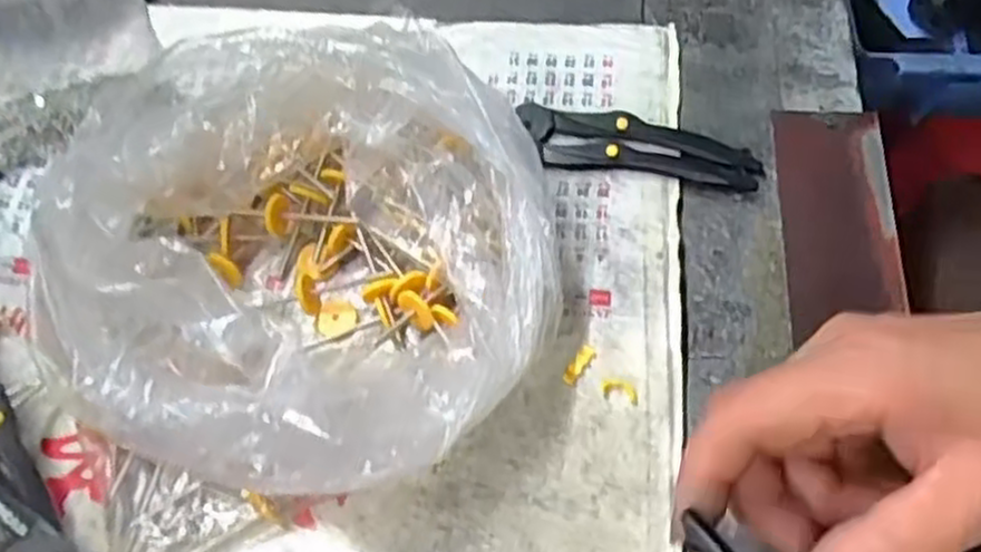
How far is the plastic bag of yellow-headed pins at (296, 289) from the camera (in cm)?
32.6
